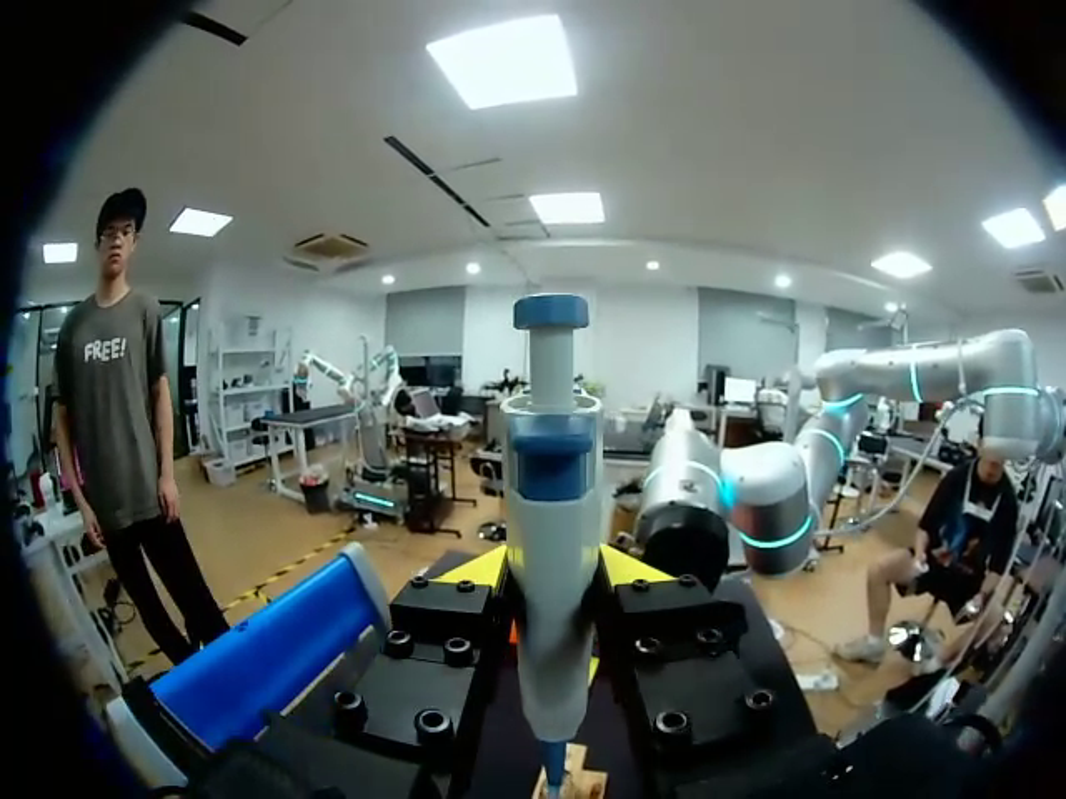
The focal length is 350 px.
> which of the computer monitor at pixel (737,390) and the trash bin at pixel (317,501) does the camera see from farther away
The computer monitor, it's more distant.
